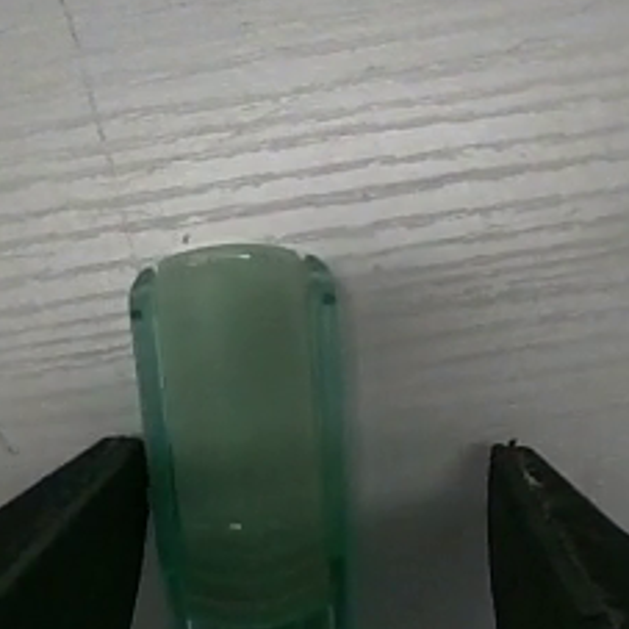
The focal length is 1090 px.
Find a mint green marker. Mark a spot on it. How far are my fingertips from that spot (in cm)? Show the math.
Where the fingertips would meet: at (313, 465), depth ≈ 14.9 cm
Mint green marker: at (236, 320), depth ≈ 13.7 cm
Ahead = object depth - fingertip depth = 13.7 - 14.9 = -1.2 cm
Right of the fingertips ≈ -0.9 cm
Down from the fingertips ≈ -2.0 cm
Straight-line distance = √(ahead² + right² + down²) = √((-1.2)² + (-0.9)² + (-2.0)²) = 2.5 cm
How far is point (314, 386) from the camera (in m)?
0.14
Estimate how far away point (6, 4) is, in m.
0.15
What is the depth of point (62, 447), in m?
0.15
